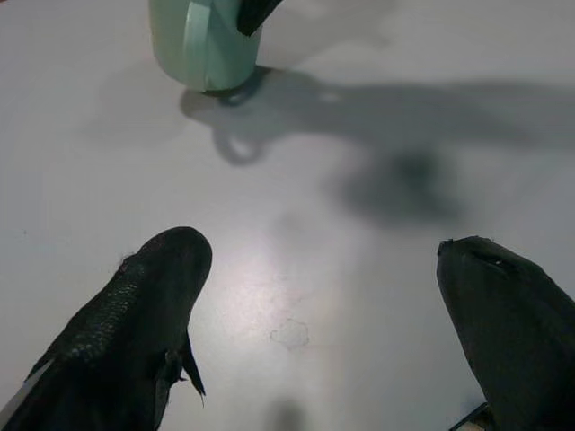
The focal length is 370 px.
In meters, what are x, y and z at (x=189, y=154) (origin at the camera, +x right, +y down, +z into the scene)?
(-0.068, -0.040, 0.244)

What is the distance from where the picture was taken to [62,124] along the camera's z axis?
277mm

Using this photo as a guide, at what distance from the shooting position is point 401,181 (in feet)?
0.70

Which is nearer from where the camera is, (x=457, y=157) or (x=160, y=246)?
(x=160, y=246)

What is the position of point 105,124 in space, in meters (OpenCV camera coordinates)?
(-0.138, -0.067, 0.271)

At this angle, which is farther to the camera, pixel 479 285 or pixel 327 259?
pixel 327 259

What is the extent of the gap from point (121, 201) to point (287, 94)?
0.434 ft

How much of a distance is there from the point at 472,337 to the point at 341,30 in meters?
0.27

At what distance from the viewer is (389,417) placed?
0.15 m

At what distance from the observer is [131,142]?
0.26m

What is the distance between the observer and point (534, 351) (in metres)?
0.06

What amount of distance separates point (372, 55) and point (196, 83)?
5.16 inches

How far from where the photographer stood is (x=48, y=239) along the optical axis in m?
0.22

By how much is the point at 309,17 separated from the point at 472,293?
289 mm

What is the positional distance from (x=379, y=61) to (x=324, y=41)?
4.9 centimetres

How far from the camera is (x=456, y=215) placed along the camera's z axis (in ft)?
0.64

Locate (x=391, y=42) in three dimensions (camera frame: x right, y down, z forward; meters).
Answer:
(0.074, -0.129, 0.276)

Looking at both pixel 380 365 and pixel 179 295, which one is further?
pixel 380 365

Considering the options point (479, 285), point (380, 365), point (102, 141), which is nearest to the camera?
point (479, 285)

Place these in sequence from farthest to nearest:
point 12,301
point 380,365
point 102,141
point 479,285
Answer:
point 102,141
point 12,301
point 380,365
point 479,285

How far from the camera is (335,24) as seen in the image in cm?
29.6

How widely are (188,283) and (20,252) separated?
189 millimetres

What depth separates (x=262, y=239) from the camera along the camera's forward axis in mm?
206
